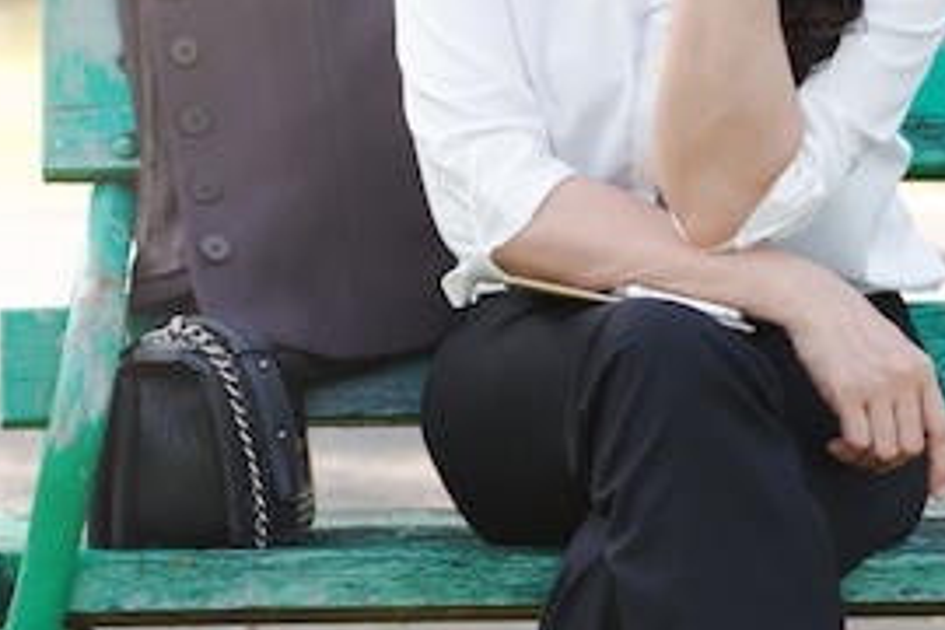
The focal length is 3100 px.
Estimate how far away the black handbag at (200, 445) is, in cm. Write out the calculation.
Edge pixels: (200, 314), (200, 549)
Real span ≈ 25.5 cm
Span in pixels = 549 − 314 = 235 px
Distance from the camera = focal length × real span / span in pixels = 3100 × 25.5 / 235 = 336.4 cm
